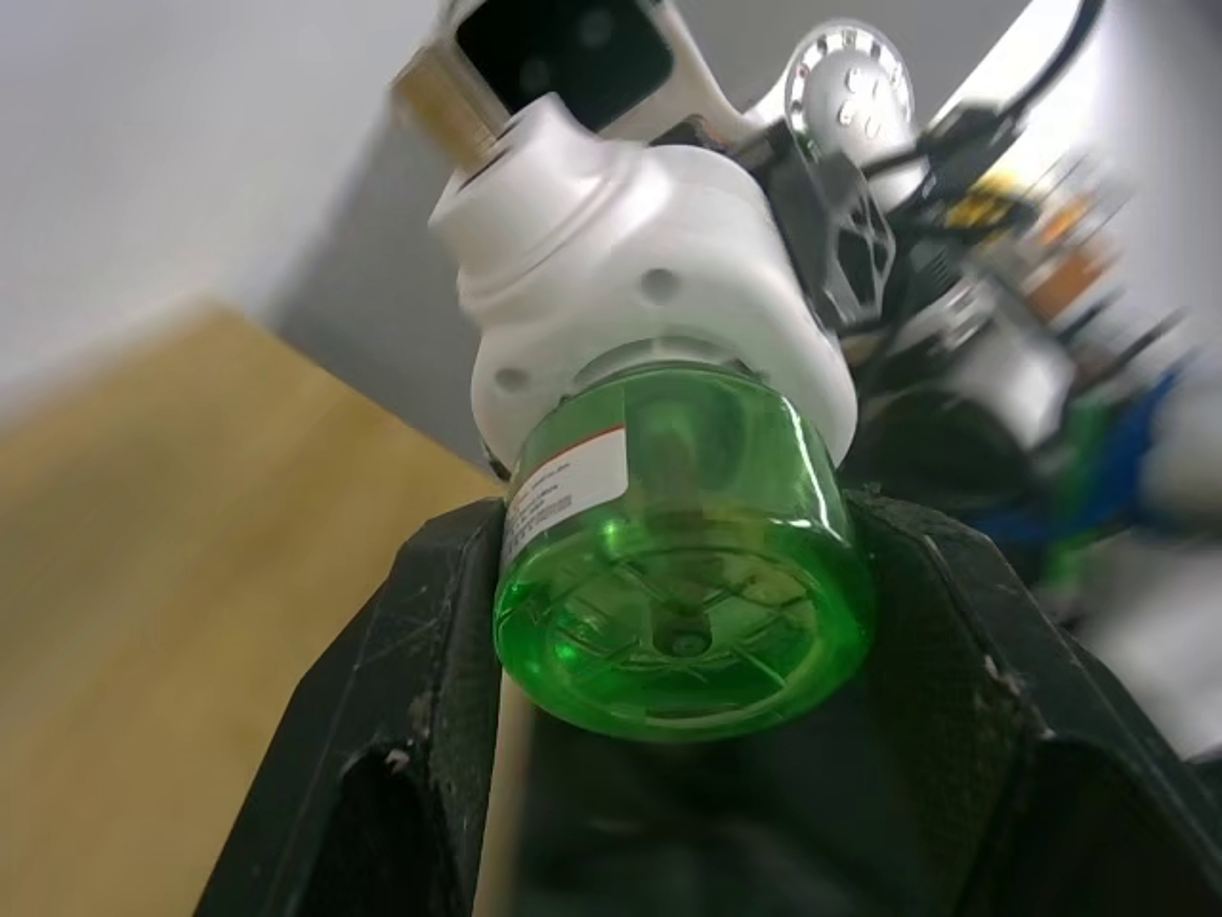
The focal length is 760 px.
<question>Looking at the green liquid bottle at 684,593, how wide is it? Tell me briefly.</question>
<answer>Close to 3.8 centimetres.</answer>
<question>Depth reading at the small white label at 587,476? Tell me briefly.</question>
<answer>The depth is 8.4 centimetres.</answer>
